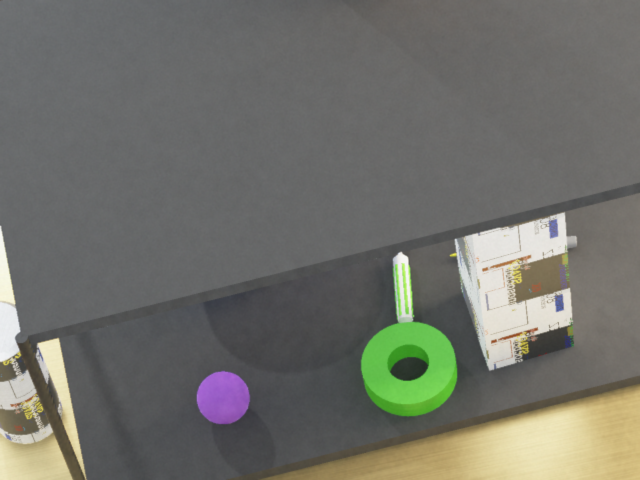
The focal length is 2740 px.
What depth does the camera see the surface at (218, 436) at? Roughly is fine. Spell it out.
seven feet
I'd like the distance from the camera to the ball at (223, 397). Roughly is fine. Spell it out.
seven feet
What's the depth to the surface at (521, 375)? Roughly is fine. Spell it out.
seven feet
